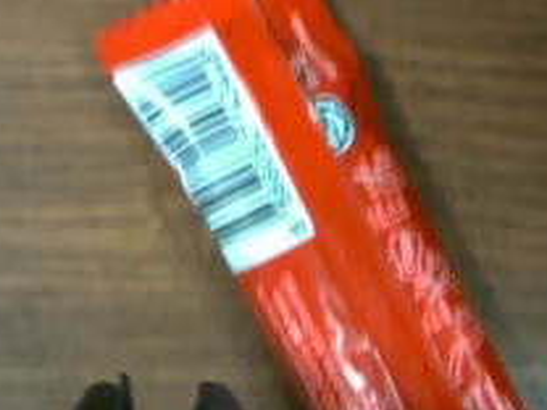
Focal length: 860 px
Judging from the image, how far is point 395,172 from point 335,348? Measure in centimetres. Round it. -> 3
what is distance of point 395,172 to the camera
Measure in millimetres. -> 126
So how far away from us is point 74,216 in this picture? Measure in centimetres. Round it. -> 13
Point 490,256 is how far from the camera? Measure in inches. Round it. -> 5
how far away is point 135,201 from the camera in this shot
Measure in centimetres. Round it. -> 13
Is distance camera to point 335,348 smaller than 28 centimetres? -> yes
